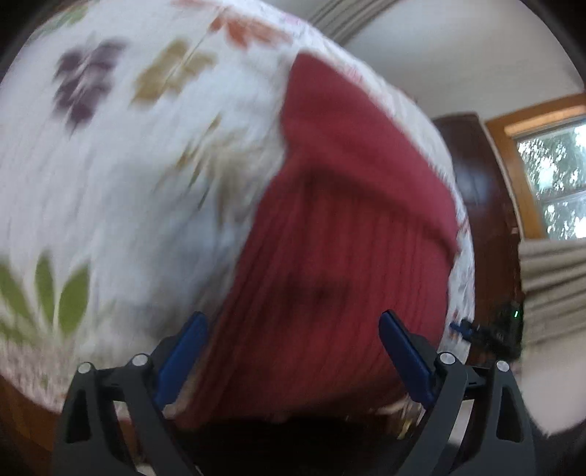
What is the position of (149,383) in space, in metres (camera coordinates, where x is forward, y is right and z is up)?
(0.057, -0.051, -0.049)

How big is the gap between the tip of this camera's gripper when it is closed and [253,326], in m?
0.03

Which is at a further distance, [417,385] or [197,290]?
[197,290]

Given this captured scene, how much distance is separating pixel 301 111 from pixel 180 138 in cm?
10.9

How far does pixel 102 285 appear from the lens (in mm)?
80

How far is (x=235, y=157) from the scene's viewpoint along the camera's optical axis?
0.14m

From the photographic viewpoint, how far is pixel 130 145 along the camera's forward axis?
0.289 feet

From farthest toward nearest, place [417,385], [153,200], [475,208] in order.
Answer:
[475,208] > [153,200] > [417,385]

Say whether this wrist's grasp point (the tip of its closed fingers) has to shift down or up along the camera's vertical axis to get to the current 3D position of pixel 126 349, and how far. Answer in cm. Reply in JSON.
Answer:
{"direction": "down", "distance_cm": 2.2}

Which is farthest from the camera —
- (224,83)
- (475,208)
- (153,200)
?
(475,208)

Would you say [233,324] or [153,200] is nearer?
[153,200]

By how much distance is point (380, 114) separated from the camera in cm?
22.1

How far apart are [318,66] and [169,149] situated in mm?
183

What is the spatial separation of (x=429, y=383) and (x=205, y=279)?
0.13 meters

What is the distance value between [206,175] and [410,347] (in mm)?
146

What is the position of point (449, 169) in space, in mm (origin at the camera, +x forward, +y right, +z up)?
(955, 857, 425)

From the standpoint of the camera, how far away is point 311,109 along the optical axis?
0.570ft

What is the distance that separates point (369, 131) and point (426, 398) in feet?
0.74

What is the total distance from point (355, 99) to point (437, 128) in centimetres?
162.6

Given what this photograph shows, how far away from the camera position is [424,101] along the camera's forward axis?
1.45m

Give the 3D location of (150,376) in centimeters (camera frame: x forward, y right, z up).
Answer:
(5.9, -5.2, -4.7)

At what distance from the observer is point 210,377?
12.4cm

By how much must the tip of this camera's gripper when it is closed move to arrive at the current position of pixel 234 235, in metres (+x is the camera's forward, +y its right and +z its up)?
(0.010, -0.037, 0.042)

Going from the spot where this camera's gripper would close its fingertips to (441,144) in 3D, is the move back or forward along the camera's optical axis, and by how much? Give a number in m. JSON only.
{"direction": "forward", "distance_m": 0.834}

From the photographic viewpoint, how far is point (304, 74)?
172mm

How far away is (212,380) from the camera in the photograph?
124 mm
